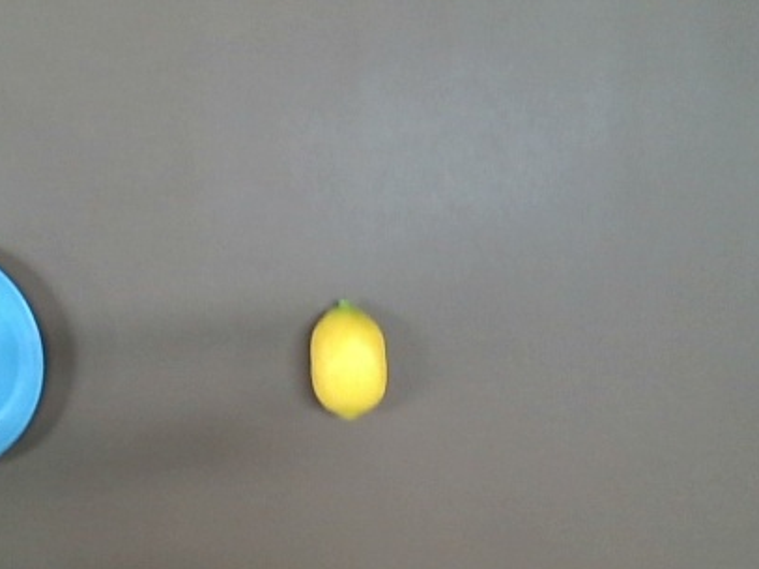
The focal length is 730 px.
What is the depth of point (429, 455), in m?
0.612
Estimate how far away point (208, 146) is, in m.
0.585
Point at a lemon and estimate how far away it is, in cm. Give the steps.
Location: (348, 352)
Edges: (348, 302), (348, 418)
Size in the image = 418 - 302 = 116 px
Physical size ≈ 8.9 cm
Distance = focal length * physical size / size in the image = 730 * 8.9 / 116 = 56.0 cm
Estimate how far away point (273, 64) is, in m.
0.574
